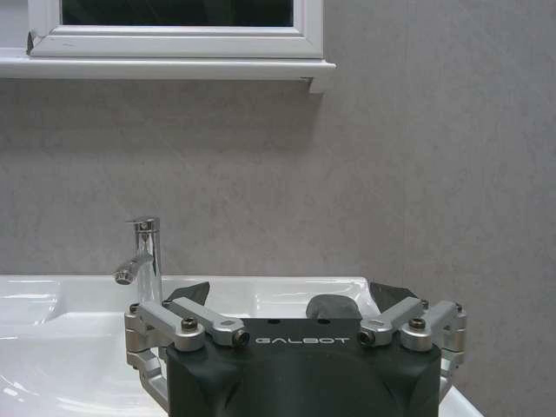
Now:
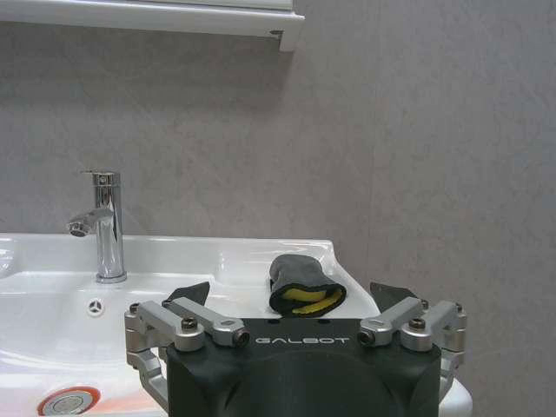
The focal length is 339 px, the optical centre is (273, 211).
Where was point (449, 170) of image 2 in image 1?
[483, 203]
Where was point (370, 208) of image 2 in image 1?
[403, 243]
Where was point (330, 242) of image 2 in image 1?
[364, 279]
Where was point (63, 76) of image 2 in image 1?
[105, 125]
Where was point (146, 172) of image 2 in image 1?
[182, 214]
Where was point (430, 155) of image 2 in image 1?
[463, 188]
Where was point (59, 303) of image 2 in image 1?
[104, 347]
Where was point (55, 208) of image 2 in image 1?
[96, 250]
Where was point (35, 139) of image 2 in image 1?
[78, 185]
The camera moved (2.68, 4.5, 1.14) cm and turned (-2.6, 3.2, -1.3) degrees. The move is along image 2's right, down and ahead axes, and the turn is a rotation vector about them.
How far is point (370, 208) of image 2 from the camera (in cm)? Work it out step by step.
Match in image 1: (403, 243)
Lens distortion: small
Corrected for the turn = (403, 243) rotated by (2.6, -3.2, 1.3) degrees = (381, 230)
Disparity in y = 230 - 208 = 22 px
Pixels from centre = 230 - 211 = 19 px
Depth = (focal length * move down - pixels from centre * move ahead) / disparity = (339 * 4.5 - 19 * 1.14) / 22 = (1525.5 - 21.66) / 22 = 1503.84 / 22 = 68.4 cm
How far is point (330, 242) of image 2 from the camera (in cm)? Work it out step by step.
Match in image 1: (364, 279)
Lens distortion: small
Corrected for the turn = (364, 279) rotated by (2.6, -3.2, 1.3) degrees = (342, 264)
Disparity in y = 264 - 242 = 22 px
Pixels from centre = 264 - 211 = 53 px
Depth = (focal length * move down - pixels from centre * move ahead) / disparity = (339 * 4.5 - 53 * 1.14) / 22 = (1525.5 - 60.42) / 22 = 1465.08 / 22 = 66.6 cm
